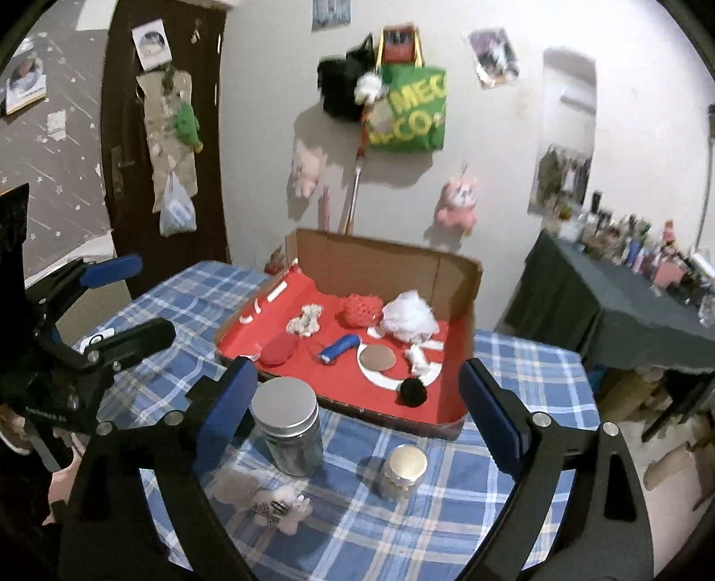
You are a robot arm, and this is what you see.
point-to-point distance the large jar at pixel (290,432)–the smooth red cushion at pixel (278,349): 22 cm
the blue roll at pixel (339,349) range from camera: 42 cm
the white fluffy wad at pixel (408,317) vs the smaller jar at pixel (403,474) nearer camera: the smaller jar
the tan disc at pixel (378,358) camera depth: 42 cm
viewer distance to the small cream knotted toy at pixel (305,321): 47 cm
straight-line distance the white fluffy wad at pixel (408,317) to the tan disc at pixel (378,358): 8 cm
